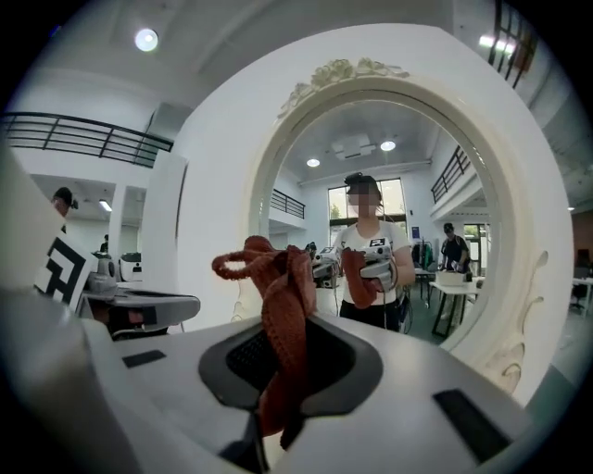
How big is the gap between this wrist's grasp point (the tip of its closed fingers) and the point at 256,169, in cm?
30.4

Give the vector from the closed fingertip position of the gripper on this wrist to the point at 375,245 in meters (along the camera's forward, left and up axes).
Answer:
(0.267, -0.235, 0.035)

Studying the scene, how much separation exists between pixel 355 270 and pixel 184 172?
1.274 metres

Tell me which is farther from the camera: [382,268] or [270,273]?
[382,268]

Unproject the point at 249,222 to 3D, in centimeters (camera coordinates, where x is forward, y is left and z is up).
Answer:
(30.5, 10.6, 3.8)

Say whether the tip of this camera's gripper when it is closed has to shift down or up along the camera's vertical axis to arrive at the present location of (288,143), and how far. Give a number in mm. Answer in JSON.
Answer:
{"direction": "up", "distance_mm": 293}

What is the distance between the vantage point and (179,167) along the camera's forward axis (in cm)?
81.0

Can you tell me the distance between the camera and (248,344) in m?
0.060

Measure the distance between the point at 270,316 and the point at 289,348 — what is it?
0.076 ft

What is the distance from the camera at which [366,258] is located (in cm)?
34.9

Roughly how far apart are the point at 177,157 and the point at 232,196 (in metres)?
0.980

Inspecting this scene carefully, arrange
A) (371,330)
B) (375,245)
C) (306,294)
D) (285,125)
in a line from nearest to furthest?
(371,330), (306,294), (285,125), (375,245)

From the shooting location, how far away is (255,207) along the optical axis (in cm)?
31.4

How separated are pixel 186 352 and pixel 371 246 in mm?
437

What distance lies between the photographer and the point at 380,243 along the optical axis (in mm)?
376

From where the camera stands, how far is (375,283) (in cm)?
31.5

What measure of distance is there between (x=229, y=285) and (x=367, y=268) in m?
0.372

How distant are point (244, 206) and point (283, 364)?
310 mm

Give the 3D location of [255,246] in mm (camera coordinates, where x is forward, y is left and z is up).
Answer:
(116, 35, -6)

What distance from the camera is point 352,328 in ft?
0.232

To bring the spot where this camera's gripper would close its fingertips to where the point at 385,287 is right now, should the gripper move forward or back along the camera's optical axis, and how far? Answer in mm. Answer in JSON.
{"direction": "forward", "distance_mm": 213}

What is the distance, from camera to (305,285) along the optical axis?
0.096 metres

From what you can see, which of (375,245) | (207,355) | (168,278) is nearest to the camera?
(207,355)

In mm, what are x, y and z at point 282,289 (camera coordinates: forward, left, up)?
(89, 10, -33)

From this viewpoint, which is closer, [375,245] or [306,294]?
[306,294]

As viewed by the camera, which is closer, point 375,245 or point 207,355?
point 207,355

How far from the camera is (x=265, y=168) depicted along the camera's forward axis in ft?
1.013
